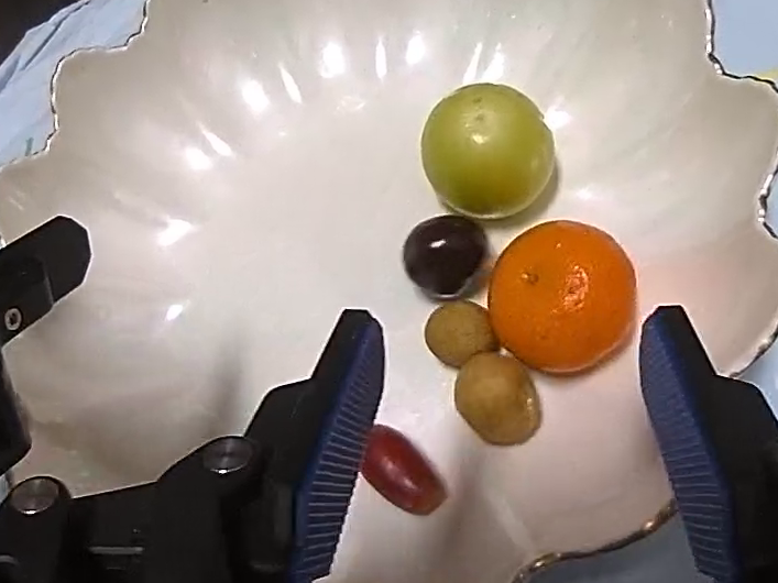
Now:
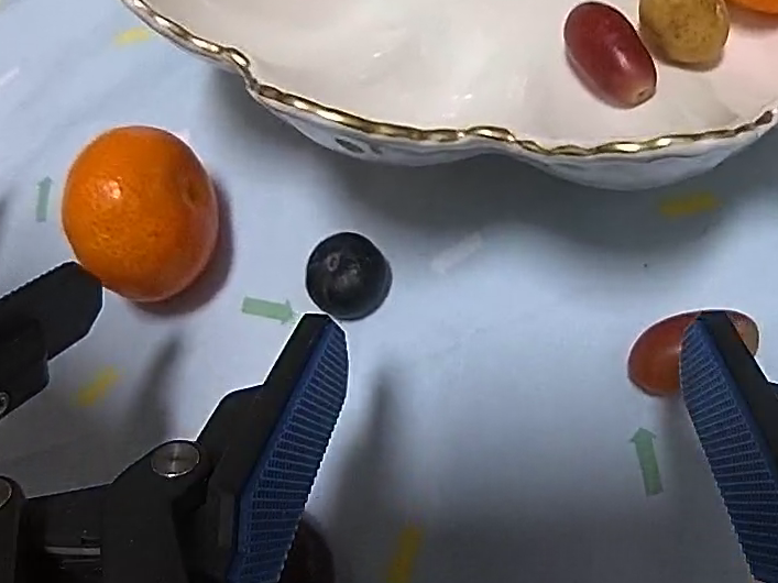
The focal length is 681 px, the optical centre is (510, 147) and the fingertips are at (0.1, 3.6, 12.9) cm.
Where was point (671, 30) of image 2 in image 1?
[480, 417]
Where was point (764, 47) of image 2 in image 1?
[567, 404]
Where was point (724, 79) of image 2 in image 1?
[531, 460]
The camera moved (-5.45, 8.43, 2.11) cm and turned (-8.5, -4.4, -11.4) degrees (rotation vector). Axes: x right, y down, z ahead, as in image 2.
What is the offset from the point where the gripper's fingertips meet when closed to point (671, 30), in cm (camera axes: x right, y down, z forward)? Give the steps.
Same point in image 1: (480, 417)
Lens distortion: too large to triangulate
Depth by eye ≈ 17.8 cm
Right of the camera ≈ 4.4 cm
Down from the camera ≈ -3.2 cm
Offset = (right, down, depth) - fingertips = (4.4, -3.2, 17.8) - (0.1, 3.6, 12.9) = (4.3, -6.8, 4.9) cm
Between the fingers? no
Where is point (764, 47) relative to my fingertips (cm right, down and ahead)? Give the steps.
Same point in image 1: (567, 404)
Lens distortion: too large to triangulate
Depth by eye ≈ 18.8 cm
Right of the camera ≈ 7.4 cm
Down from the camera ≈ -2.9 cm
Offset = (right, down, depth) - fingertips = (7.4, -2.9, 18.8) - (0.1, 3.6, 12.9) = (7.3, -6.5, 5.9) cm
Between the fingers? no
